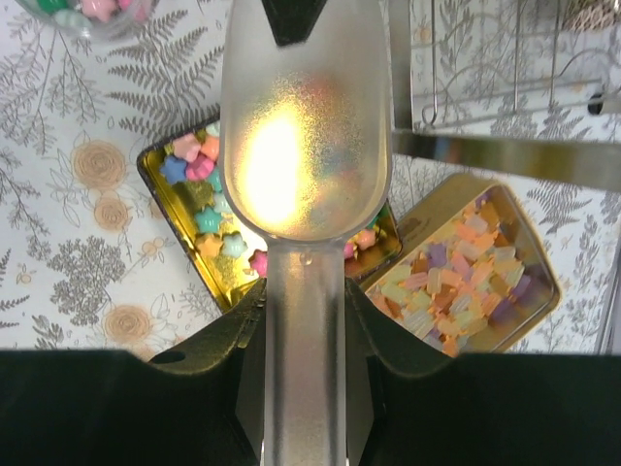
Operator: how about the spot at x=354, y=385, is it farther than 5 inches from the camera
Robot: no
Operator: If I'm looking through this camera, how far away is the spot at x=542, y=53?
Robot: Roughly 15.1 inches.
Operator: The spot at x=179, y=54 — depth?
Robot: Roughly 11.8 inches from the viewpoint.
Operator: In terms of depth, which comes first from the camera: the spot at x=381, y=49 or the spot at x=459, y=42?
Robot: The closer one is the spot at x=381, y=49.
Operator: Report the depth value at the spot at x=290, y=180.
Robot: That's 4.4 inches.
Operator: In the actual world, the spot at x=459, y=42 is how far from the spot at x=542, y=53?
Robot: Straight line: 3.9 inches.
